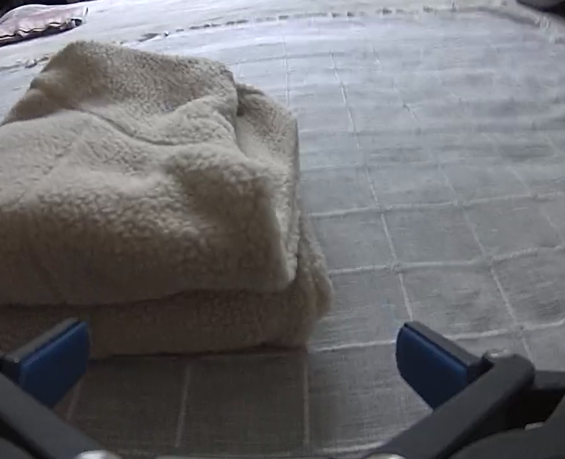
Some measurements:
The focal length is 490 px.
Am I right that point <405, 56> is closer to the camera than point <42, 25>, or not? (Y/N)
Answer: Y
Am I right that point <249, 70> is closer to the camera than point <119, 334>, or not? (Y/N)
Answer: N
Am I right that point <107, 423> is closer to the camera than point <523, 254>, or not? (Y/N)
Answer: Y
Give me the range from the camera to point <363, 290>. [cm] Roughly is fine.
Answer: 32 centimetres
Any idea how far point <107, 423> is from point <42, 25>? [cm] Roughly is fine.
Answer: 122 centimetres
